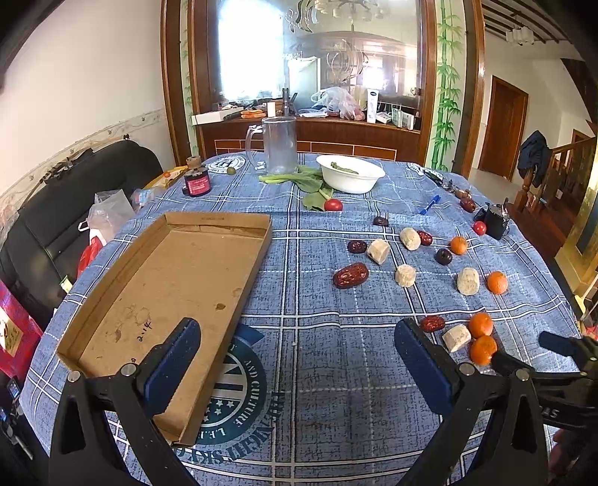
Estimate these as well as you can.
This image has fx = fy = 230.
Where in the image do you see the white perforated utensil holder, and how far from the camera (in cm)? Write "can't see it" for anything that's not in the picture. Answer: can't see it
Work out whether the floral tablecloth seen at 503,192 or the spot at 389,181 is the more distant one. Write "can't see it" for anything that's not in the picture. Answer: can't see it
Where in the image can you see the cardboard tray? Write "can't see it" for anything that's not in the picture. Answer: 165,299
At which pixel can you see the blue plaid tablecloth, and how far away, in cm? Write "can't see it" for anything that's not in the picture. Answer: 318,393, 17.5 centimetres
